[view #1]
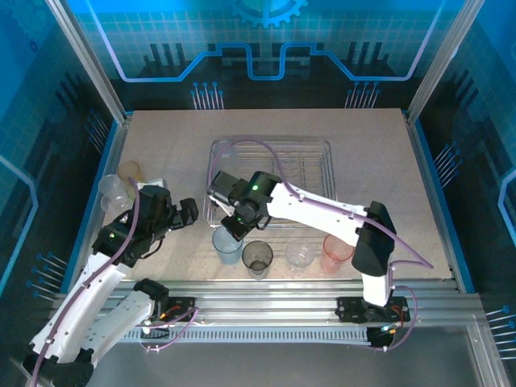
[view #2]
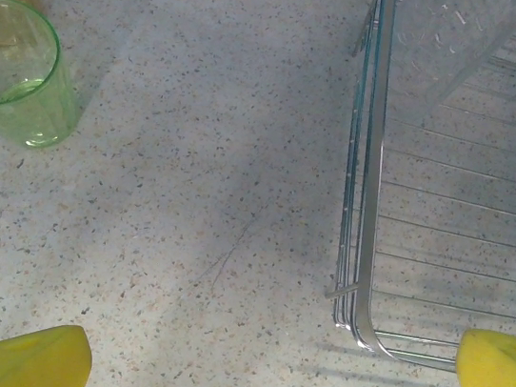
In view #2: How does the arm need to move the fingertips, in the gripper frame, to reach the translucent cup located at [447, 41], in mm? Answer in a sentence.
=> Move 118 mm to the right, 63 mm up and 209 mm forward.
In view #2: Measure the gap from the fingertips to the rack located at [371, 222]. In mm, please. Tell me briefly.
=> Around 117 mm to the rack located at [371, 222].
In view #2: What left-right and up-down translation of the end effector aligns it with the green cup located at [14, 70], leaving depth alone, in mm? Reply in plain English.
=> 191 mm to the left and 43 mm up in the end effector's frame.
